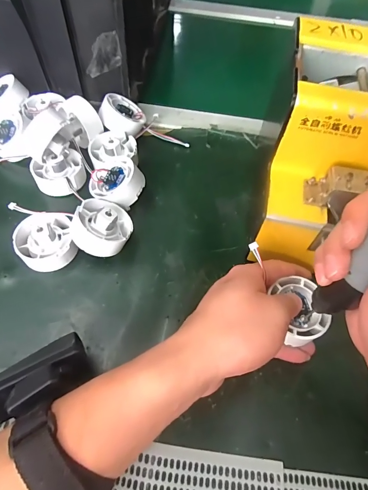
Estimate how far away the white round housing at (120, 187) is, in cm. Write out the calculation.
Endpoints: (92, 174), (141, 192)
Actual size ~ 5.6 cm
Size in pixels = sqrt((141 - 92)**2 + (192 - 174)**2) = 52 px
Focal length ~ 320 px
Depth = focal length * actual size / size in pixels = 320 * 5.6 / 52 = 34.5 cm
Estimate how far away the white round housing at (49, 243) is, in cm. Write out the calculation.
Endpoints: (13, 247), (77, 247)
Actual size ~ 6.2 cm
Size in pixels = 77 - 13 = 64 px
Depth = focal length * actual size / size in pixels = 320 * 6.2 / 64 = 31.0 cm
